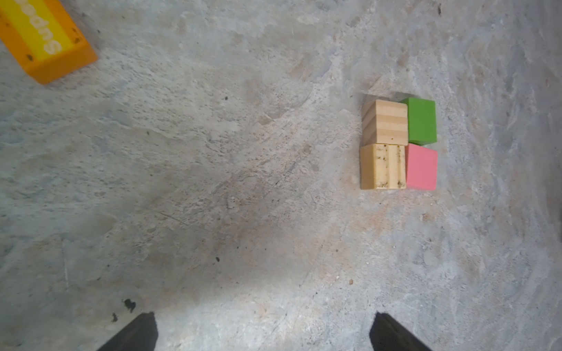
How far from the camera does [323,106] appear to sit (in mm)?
173

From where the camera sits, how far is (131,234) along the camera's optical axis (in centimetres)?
11.7

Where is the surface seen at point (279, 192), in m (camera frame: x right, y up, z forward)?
(-0.002, -0.011, 0.153)

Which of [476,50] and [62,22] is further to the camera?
[476,50]

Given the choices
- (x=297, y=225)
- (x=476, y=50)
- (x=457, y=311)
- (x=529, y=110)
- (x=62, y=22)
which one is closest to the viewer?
(x=62, y=22)

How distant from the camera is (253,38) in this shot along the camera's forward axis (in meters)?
0.156

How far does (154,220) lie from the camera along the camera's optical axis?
0.399 ft

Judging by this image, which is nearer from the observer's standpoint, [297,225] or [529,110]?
[297,225]

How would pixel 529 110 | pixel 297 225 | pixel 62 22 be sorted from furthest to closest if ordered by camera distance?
pixel 529 110
pixel 297 225
pixel 62 22

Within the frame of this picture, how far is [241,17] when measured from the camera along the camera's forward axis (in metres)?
0.154

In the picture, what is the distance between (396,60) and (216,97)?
0.154m

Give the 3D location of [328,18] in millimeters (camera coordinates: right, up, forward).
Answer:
(34, 108, 182)

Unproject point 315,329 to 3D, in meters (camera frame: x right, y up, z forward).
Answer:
(0.023, -0.099, 0.154)

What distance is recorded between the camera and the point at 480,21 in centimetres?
25.5

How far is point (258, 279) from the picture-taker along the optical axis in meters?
0.141

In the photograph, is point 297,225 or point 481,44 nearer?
point 297,225

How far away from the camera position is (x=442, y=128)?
22.2 centimetres

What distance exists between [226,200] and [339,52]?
0.134 metres

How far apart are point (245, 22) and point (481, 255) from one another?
0.278 m

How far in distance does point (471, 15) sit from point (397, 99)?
13.1 centimetres

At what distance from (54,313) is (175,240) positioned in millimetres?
62

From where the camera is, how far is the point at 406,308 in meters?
0.187

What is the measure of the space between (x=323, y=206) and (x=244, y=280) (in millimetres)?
71
